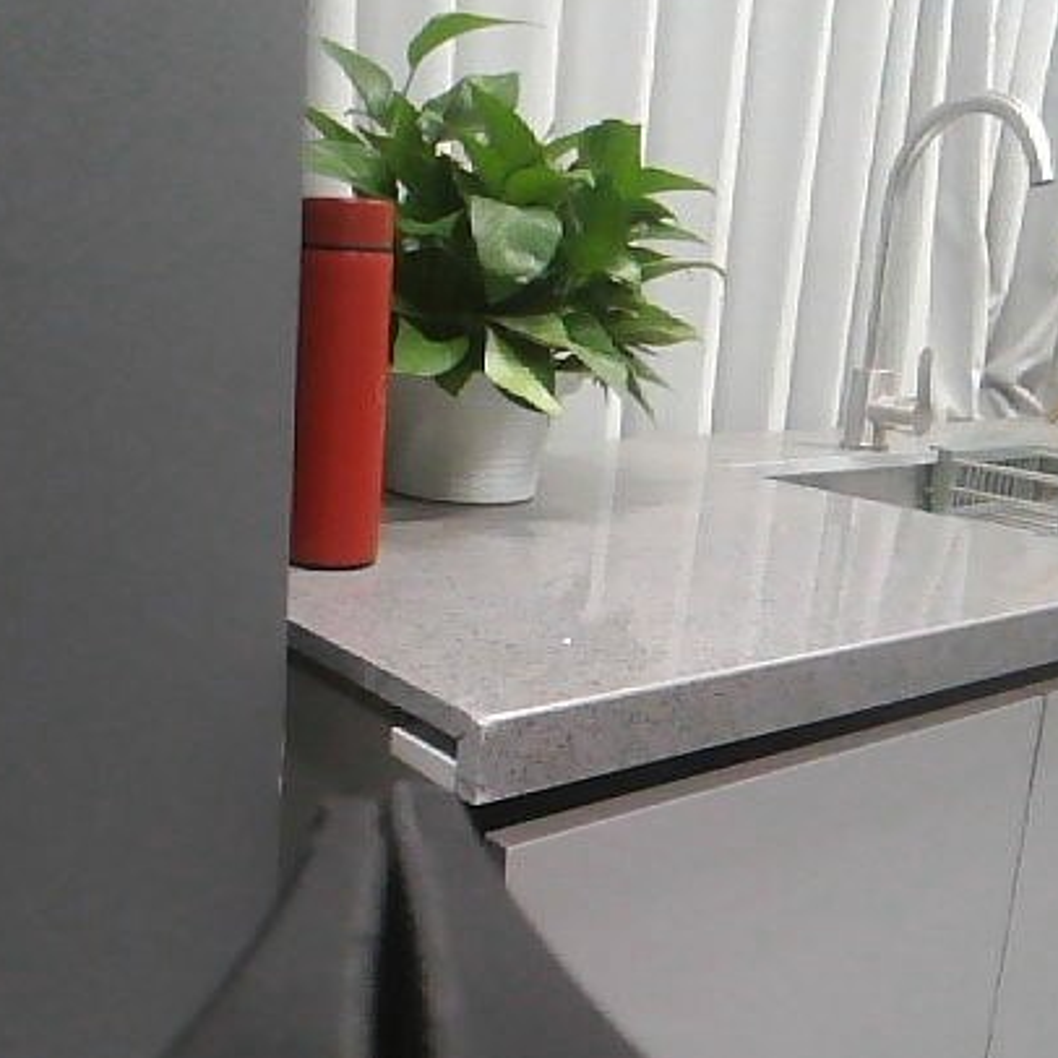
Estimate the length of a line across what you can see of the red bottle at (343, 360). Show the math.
True span ~ 23.9 cm
Endpoints: (335, 570), (350, 197)
Span in pixels = sqrt((350 - 335)**2 + (570 - 197)**2) = 373 px
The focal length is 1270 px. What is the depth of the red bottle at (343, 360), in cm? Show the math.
Distance from the camera = focal length * true span / span in pixels = 1270 * 23.9 / 373 = 81.4 cm
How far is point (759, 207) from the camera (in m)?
1.58
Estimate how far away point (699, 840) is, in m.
0.69
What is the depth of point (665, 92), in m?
1.46
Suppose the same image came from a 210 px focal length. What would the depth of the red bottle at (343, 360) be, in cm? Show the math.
Distance from the camera = focal length * true span / span in pixels = 210 * 23.9 / 373 = 13.5 cm
